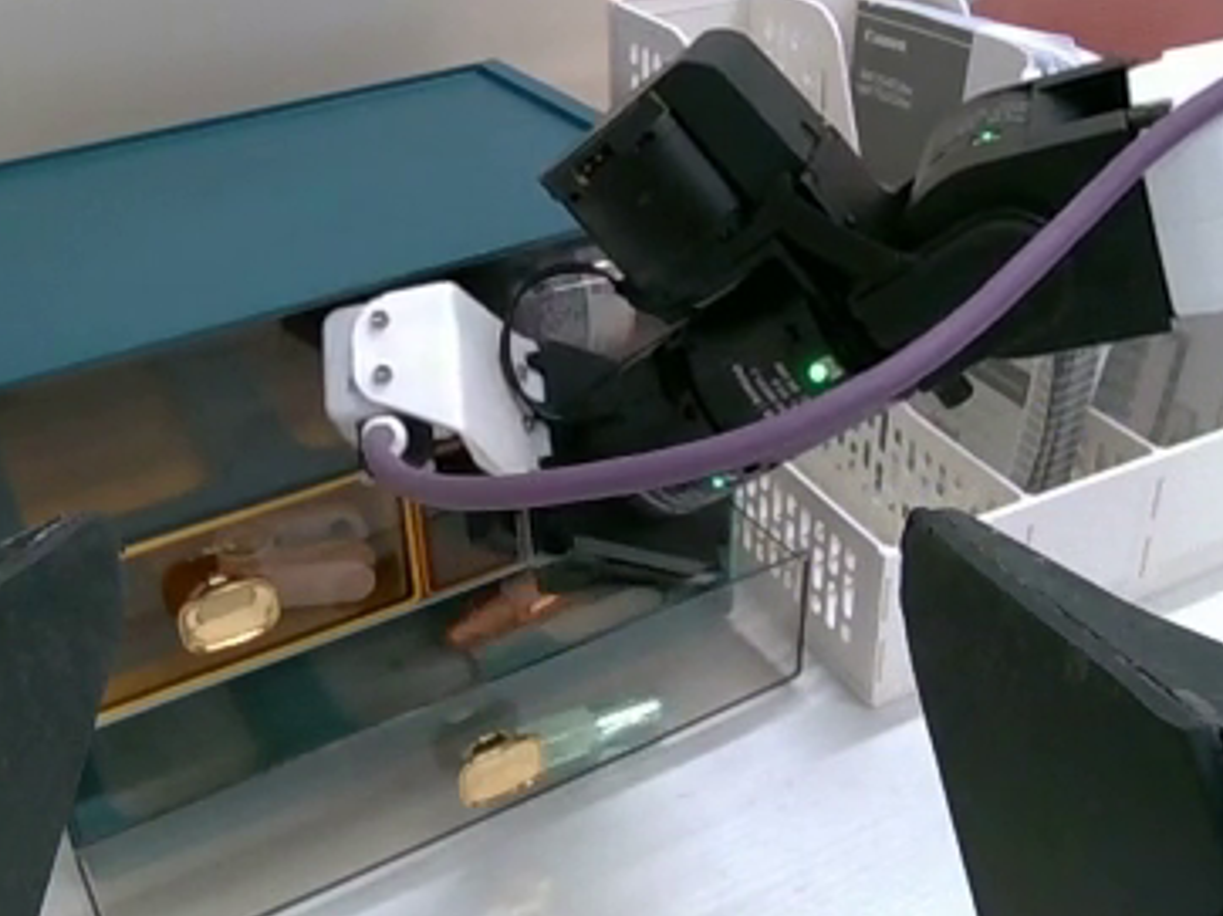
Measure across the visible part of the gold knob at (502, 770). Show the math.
Actual size: about 3.6 cm
Endpoints: (461, 770), (545, 770)
Size in pixels = 545 - 461 = 84 px
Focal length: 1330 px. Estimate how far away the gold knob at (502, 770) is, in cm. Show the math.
Depth = focal length * actual size / size in pixels = 1330 * 3.6 / 84 = 57.0 cm
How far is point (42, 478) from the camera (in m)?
0.454
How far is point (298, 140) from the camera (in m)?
0.629
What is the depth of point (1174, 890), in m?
0.086
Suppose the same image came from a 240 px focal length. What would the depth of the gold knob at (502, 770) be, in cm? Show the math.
Depth = focal length * actual size / size in pixels = 240 * 3.6 / 84 = 10.3 cm
